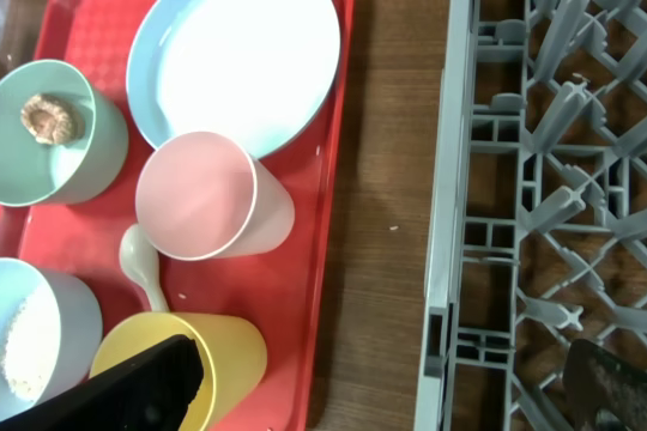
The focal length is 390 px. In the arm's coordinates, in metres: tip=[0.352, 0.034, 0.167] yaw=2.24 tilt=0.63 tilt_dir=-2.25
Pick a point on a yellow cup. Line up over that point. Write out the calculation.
Yellow cup: at (229, 339)
Spot straight below the gripper: (419, 312)
Gap right in the picture ≈ -0.111 m
Gap up in the picture ≈ -0.015 m
Picture right, in the arm's axes = (cos(yaw), sin(yaw)) = (cos(2.24), sin(2.24)) = (-0.620, 0.784)
Picture up, in the arm's axes = (-sin(yaw), cos(yaw)) = (-0.784, -0.620)
Move = gap right · picture right + gap up · picture up = -0.111 · (-0.620, 0.784) + (-0.015) · (-0.784, -0.620) = (0.081, -0.078) m
New position = tip + move = (0.352, 0.034) + (0.081, -0.078) = (0.433, -0.044) m
Length of the move = √(0.081² + (-0.078)²) = 0.112 m
Already lined up (within 0.02 m)? 0.112 ≥ 0.02, so no
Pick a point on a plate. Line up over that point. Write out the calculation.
Plate: at (231, 70)
Spot straight below the gripper: (419, 312)
Gap right in the picture ≈ -0.154 m
Gap up in the picture ≈ 0.195 m
Picture right, in the arm's axes = (cos(yaw), sin(yaw)) = (cos(2.24), sin(2.24)) = (-0.620, 0.784)
Picture up, in the arm's axes = (-sin(yaw), cos(yaw)) = (-0.784, -0.620)
Move = gap right · picture right + gap up · picture up = -0.154 · (-0.620, 0.784) + 0.195 · (-0.784, -0.620) = (-0.057, -0.242) m
New position = tip + move = (0.352, 0.034) + (-0.057, -0.242) = (0.295, -0.208) m
Length of the move = √((-0.057)² + (-0.242)²) = 0.249 m
Already lined up (within 0.02 m)? 0.249 ≥ 0.02, so no
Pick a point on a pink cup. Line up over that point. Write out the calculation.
Pink cup: at (216, 205)
Spot straight below the gripper: (419, 312)
Gap right in the picture ≈ -0.146 m
Gap up in the picture ≈ 0.075 m
Picture right, in the arm's axes = (cos(yaw), sin(yaw)) = (cos(2.24), sin(2.24)) = (-0.620, 0.784)
Picture up, in the arm's axes = (-sin(yaw), cos(yaw)) = (-0.784, -0.620)
Move = gap right · picture right + gap up · picture up = -0.146 · (-0.620, 0.784) + 0.075 · (-0.784, -0.620) = (0.032, -0.161) m
New position = tip + move = (0.352, 0.034) + (0.032, -0.161) = (0.384, -0.127) m
Length of the move = √(0.032² + (-0.161)²) = 0.164 m
Already lined up (within 0.02 m)? 0.164 ≥ 0.02, so no
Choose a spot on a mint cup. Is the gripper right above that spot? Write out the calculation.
Mint cup: at (50, 174)
Spot straight below the gripper: (419, 312)
Gap right in the picture ≈ -0.324 m
Gap up in the picture ≈ 0.112 m
Picture right, in the arm's axes = (cos(yaw), sin(yaw)) = (cos(2.24), sin(2.24)) = (-0.620, 0.784)
Picture up, in the arm's axes = (-sin(yaw), cos(yaw)) = (-0.784, -0.620)
Move = gap right · picture right + gap up · picture up = -0.324 · (-0.620, 0.784) + 0.112 · (-0.784, -0.620) = (0.113, -0.323) m
New position = tip + move = (0.352, 0.034) + (0.113, -0.323) = (0.465, -0.289) m
Length of the move = √(0.113² + (-0.323)²) = 0.342 m
Lined up (within 0.02 m)? 0.342 ≥ 0.02, so no
